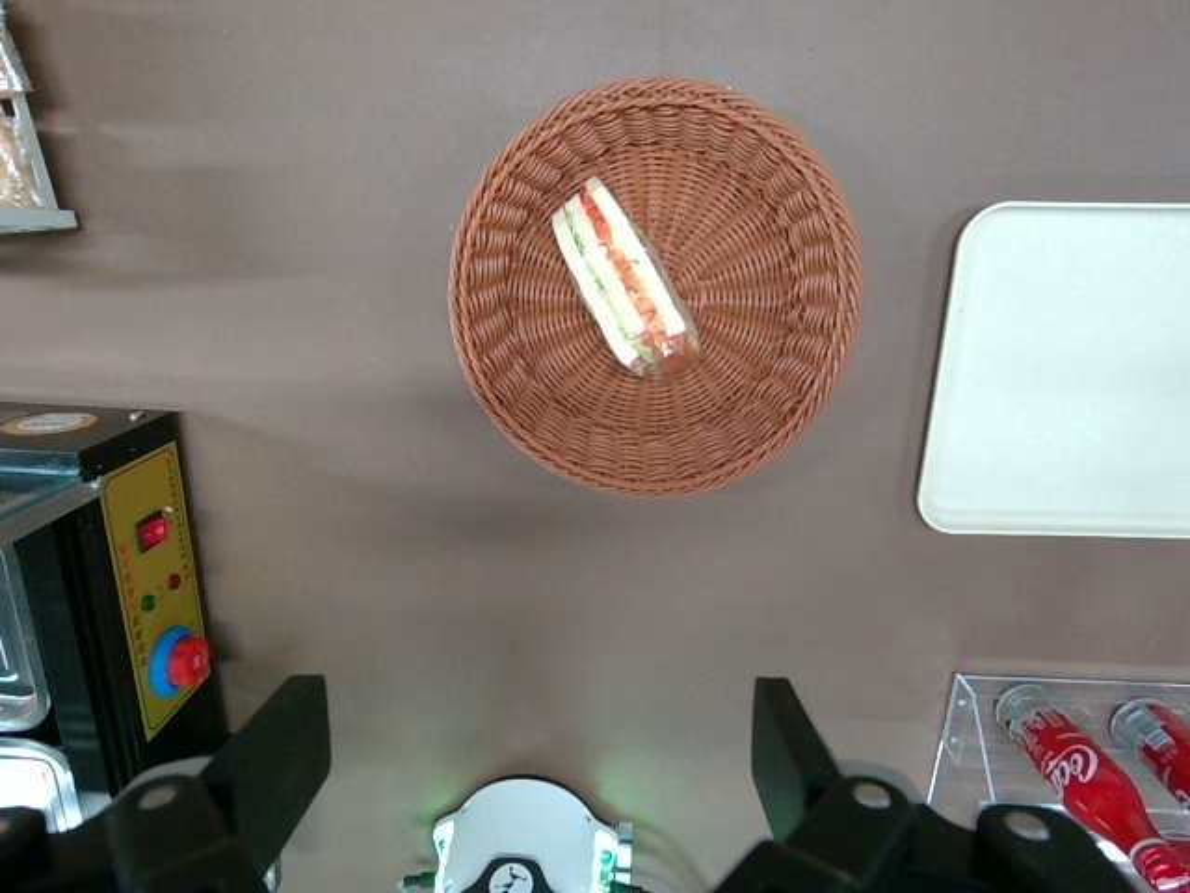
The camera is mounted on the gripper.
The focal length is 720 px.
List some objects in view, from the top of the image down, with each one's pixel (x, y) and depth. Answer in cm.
1. brown wicker basket: [748, 222]; 52.9 cm
2. wrapped sandwich: [614, 268]; 46.9 cm
3. white tray: [1062, 393]; 57.4 cm
4. clear plastic bin: [977, 767]; 69.0 cm
5. red soda bottle: [1088, 782]; 55.2 cm

